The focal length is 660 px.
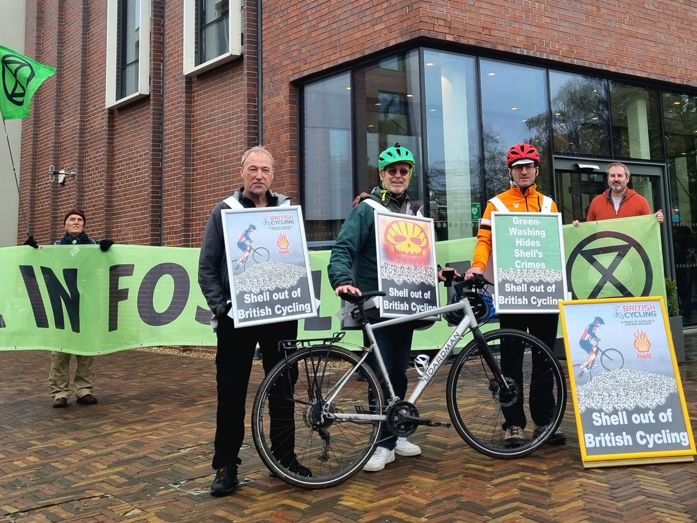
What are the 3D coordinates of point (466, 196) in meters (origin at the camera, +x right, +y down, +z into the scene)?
(1.58, -0.87, 8.79)

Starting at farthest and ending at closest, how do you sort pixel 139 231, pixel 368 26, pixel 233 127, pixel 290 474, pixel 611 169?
pixel 139 231 → pixel 233 127 → pixel 368 26 → pixel 611 169 → pixel 290 474

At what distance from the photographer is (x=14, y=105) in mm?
9431

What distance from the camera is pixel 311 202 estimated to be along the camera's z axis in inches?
388

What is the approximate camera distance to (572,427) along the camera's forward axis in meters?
5.20

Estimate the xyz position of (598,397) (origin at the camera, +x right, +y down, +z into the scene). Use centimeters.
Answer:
(166, 90, 431)

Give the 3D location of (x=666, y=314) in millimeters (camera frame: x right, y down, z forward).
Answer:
(2171, 364, 4432)

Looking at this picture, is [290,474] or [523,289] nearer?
[290,474]

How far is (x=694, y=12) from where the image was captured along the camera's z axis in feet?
36.9

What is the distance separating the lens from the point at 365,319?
4.18m

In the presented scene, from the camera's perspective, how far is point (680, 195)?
456 inches

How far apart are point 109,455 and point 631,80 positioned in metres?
9.72

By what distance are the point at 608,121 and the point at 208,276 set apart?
847cm

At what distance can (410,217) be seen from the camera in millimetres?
4586

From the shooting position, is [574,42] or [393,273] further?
[574,42]

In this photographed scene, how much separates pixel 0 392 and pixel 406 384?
581 centimetres

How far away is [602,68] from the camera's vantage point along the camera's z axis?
397 inches

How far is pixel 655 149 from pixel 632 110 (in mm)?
952

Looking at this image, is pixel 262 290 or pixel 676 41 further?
pixel 676 41

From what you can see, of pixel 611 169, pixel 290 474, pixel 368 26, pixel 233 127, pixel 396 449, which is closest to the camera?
pixel 290 474

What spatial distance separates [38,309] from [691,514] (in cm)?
624

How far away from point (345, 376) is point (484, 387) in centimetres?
104

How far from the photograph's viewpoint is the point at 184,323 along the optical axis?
7317 mm
